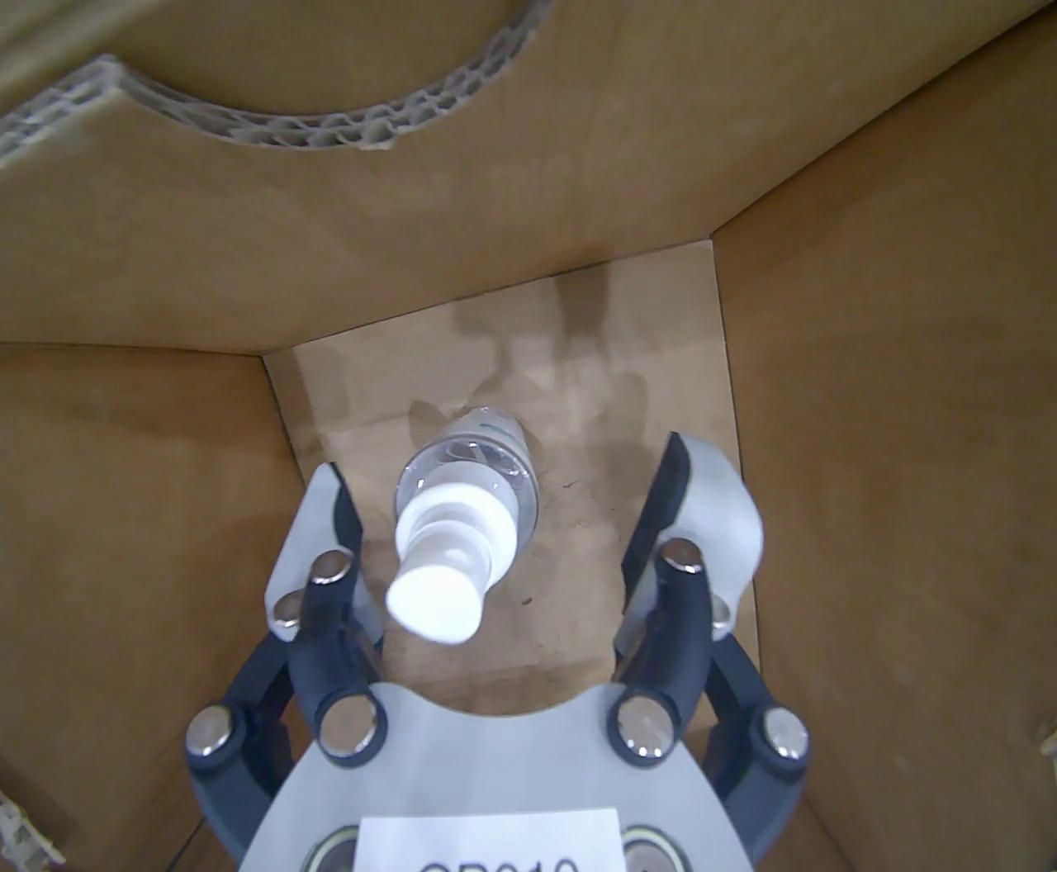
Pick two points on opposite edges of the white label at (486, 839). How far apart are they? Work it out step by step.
Real size: about 3.2 cm
Edges: (357, 839), (621, 839)
Size in pixels = 621 - 357 = 264 px
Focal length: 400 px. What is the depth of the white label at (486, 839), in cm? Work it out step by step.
Depth = focal length * real size / size in pixels = 400 * 3.2 / 264 = 4.8 cm
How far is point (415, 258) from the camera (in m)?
0.12
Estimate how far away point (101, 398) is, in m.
0.12
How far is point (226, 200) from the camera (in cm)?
6.7
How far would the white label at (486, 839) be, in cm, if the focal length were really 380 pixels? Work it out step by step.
Depth = focal length * real size / size in pixels = 380 * 3.2 / 264 = 4.6 cm
